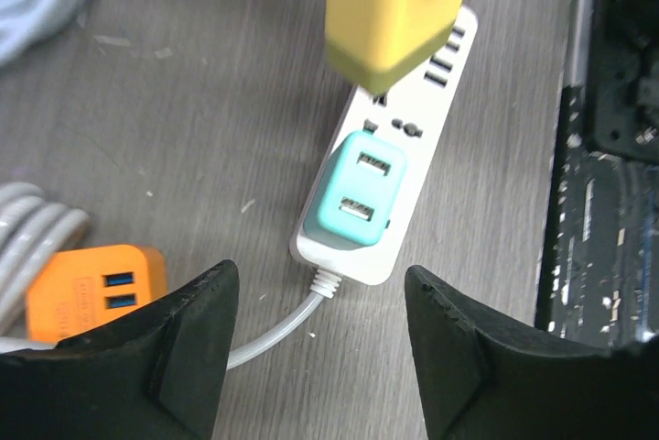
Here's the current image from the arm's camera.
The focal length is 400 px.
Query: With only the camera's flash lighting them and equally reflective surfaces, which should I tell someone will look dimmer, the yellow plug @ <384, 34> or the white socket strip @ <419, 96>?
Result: the white socket strip
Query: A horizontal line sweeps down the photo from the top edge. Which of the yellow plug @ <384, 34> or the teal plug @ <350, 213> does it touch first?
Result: the yellow plug
